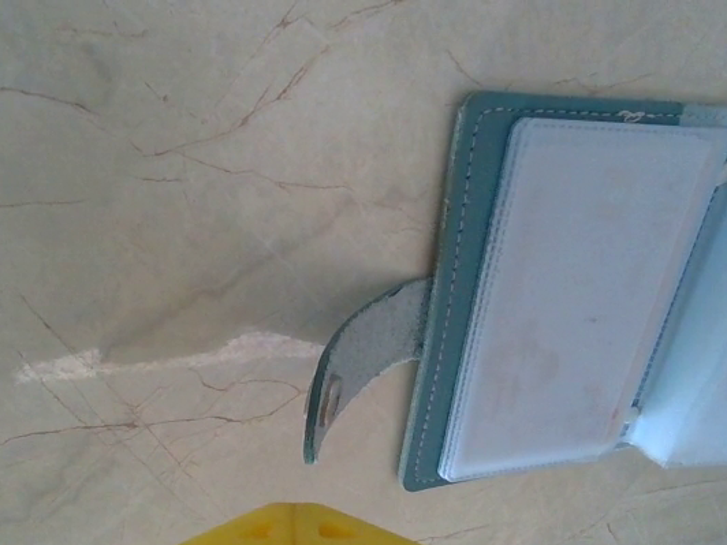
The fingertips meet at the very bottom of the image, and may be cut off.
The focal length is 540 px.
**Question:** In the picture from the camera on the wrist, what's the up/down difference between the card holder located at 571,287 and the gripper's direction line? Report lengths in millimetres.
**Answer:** 24 mm up

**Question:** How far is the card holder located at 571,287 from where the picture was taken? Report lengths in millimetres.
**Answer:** about 130 mm

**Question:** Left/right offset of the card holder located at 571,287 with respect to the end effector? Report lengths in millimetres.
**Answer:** 68 mm to the right

